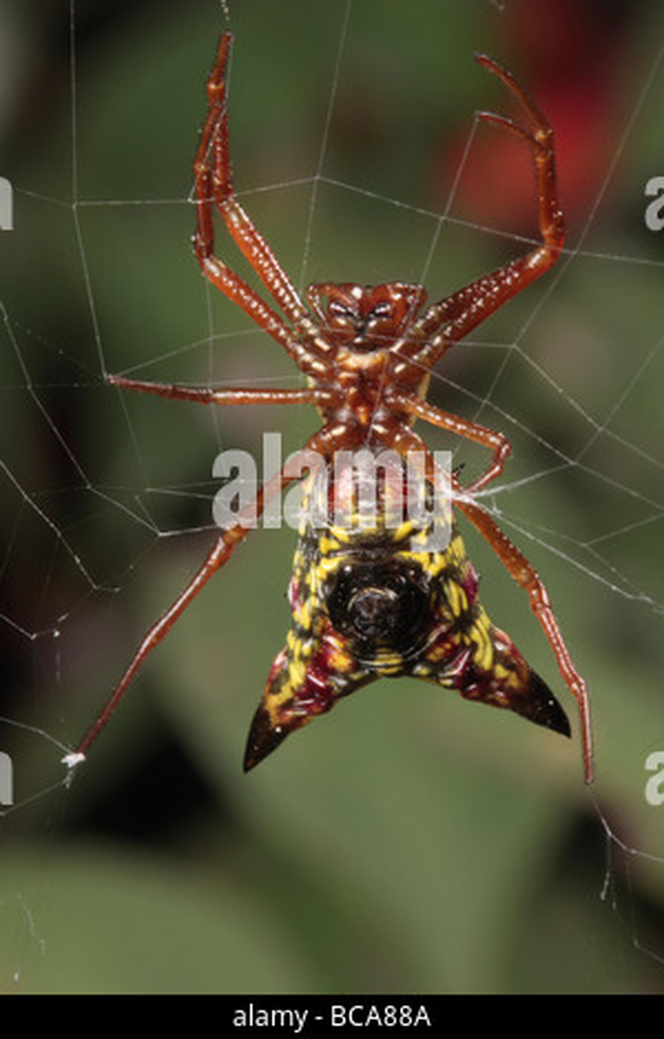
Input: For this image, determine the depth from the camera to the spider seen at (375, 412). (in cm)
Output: I'd say 3.3 cm.
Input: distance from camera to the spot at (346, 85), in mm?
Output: Its depth is about 39 mm.
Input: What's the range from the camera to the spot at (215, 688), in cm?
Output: That's 3.7 cm.
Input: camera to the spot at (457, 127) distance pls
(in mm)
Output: Around 38 mm.
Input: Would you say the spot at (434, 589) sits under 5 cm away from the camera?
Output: yes
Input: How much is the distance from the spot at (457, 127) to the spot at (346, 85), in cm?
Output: roughly 0.3 cm
